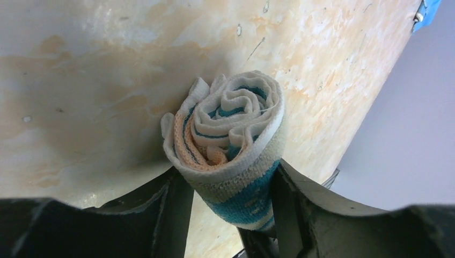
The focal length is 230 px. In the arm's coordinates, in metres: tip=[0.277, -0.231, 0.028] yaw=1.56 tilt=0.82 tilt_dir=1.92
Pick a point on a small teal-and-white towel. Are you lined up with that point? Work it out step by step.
Small teal-and-white towel: pixel (230, 140)
Going straight down, the gripper lands at: (210, 145)
Error right in the image ≈ -0.022 m (measured in the arm's xy plane; from this camera angle, the point appears right of the landing spot)
Error up in the image ≈ 0.040 m
Image right, in the arm's axes = (cos(yaw), sin(yaw)) = (cos(1.56), sin(1.56)) = (0.011, 1.000)
Image up, in the arm's axes = (-sin(yaw), cos(yaw)) = (-1.000, 0.011)
Move = error right × image right + error up × image up = -0.022 × (0.011, 1.000) + 0.040 × (-1.000, 0.011) = (-0.040, -0.022) m
New position = tip + move = (0.277, -0.231) + (-0.040, -0.022) = (0.237, -0.253) m
Length of the move = √((-0.040)² + (-0.022)²) = 0.046 m
Lined up (within 0.02 m)? 0.046 ≥ 0.02, so no
